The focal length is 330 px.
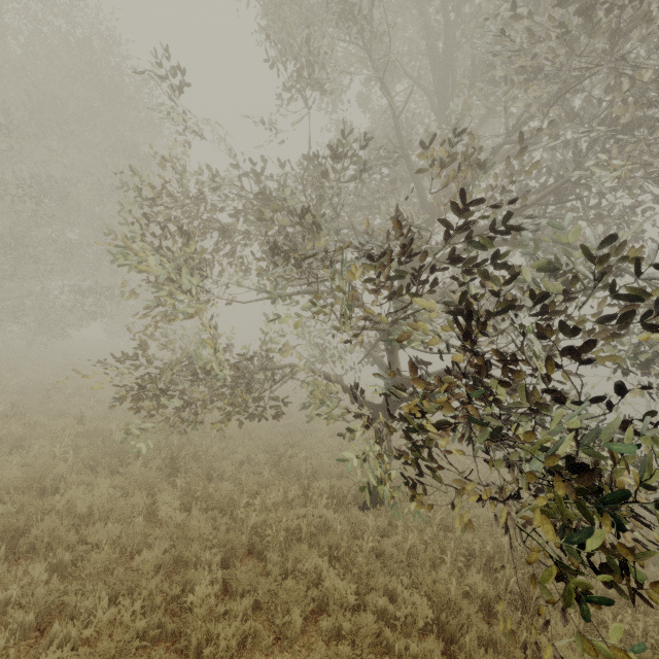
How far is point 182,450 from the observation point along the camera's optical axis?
8461mm

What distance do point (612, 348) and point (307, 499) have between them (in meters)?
6.37

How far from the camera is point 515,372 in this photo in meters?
2.49

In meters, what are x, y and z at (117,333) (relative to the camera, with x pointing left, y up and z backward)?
(17.85, -0.30, -27.80)

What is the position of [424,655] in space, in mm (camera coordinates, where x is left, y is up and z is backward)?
(-1268, -4339, -4387)

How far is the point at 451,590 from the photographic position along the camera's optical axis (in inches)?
208

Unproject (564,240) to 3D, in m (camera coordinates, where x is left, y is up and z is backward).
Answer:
(-2.44, 0.93, -3.42)

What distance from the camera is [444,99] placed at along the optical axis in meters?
9.02

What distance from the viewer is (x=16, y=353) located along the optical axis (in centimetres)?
1680

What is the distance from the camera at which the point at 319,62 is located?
5.77 m

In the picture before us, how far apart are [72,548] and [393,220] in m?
6.58

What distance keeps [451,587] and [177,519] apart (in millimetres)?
4723

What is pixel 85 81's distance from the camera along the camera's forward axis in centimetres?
1230

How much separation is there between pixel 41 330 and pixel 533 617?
21.3m

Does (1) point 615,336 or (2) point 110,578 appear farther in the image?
(2) point 110,578

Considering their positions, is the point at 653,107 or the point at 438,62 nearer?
the point at 653,107

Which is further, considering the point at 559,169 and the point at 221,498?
the point at 559,169

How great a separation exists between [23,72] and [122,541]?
1705 cm

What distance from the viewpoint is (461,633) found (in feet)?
15.6

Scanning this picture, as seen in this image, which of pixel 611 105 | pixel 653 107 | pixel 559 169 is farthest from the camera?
pixel 559 169

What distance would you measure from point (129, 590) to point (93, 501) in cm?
227

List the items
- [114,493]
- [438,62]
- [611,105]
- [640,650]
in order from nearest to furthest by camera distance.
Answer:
[640,650], [611,105], [114,493], [438,62]

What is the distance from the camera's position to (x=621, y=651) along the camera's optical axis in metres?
2.23
